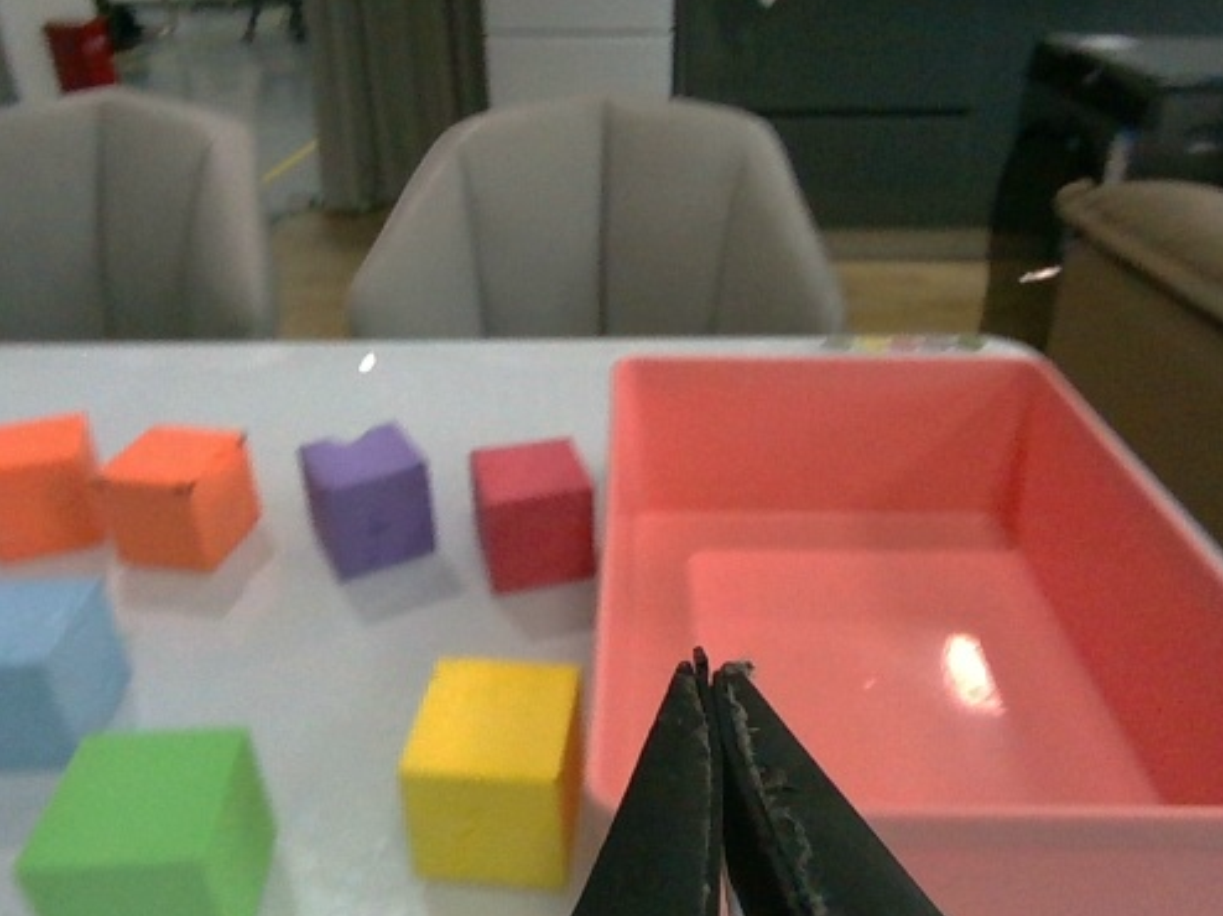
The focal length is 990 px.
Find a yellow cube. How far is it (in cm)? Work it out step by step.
Location: (493, 758)
Edges: (483, 881), (498, 661)
Size in the image = sqrt((498 - 483)^2 + (881 - 661)^2) = 221 px
Physical size: about 8.4 cm
Depth = focal length * physical size / size in the image = 990 * 8.4 / 221 = 37.6 cm
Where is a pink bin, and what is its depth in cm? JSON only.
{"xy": [1088, 736], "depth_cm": 44.8}
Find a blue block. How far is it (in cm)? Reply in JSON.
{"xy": [25, 667], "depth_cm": 41.1}
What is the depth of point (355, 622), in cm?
53.4
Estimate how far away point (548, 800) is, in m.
0.357
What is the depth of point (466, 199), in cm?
100.8
